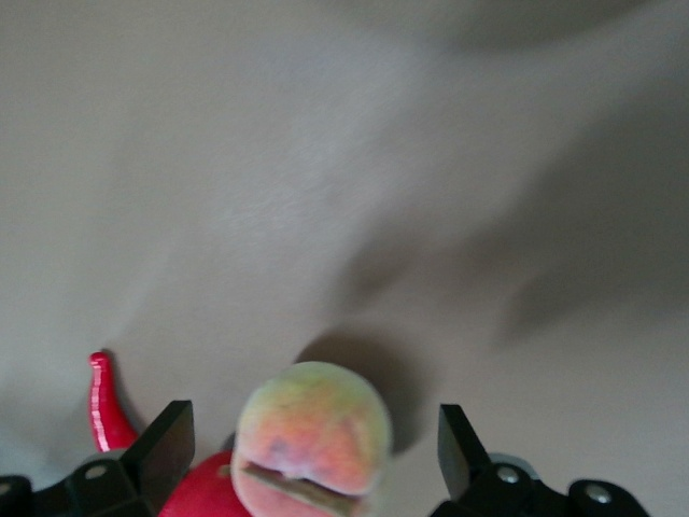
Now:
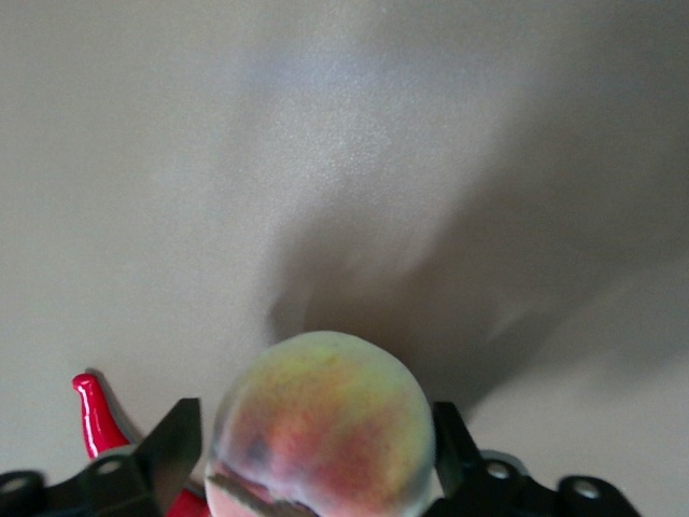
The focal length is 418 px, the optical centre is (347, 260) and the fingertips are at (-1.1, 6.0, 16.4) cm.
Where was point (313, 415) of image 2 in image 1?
[312, 418]
